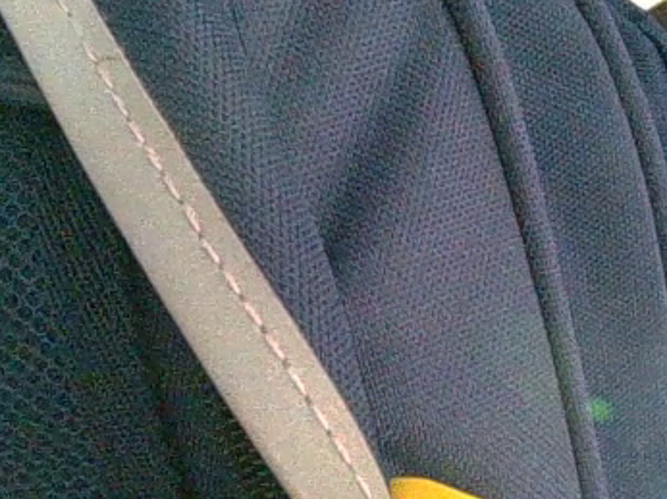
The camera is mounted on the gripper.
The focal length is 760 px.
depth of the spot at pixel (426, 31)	10 centimeters
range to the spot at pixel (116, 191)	7 centimeters
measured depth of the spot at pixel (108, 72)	8 centimeters
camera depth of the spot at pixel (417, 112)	10 centimeters
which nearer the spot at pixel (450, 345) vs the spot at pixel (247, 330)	The spot at pixel (247, 330)
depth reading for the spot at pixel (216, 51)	8 centimeters
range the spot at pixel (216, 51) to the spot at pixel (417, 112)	3 centimeters
